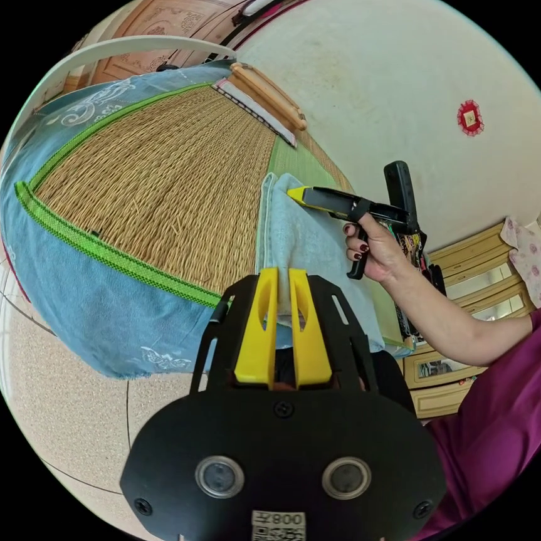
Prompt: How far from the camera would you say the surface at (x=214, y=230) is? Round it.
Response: roughly 24 cm

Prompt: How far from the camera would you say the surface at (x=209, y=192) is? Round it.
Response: roughly 26 cm

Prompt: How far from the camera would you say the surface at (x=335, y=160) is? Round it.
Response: roughly 112 cm

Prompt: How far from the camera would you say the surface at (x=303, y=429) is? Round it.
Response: roughly 4 cm

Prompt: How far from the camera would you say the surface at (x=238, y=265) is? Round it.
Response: roughly 25 cm

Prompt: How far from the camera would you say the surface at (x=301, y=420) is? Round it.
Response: roughly 4 cm

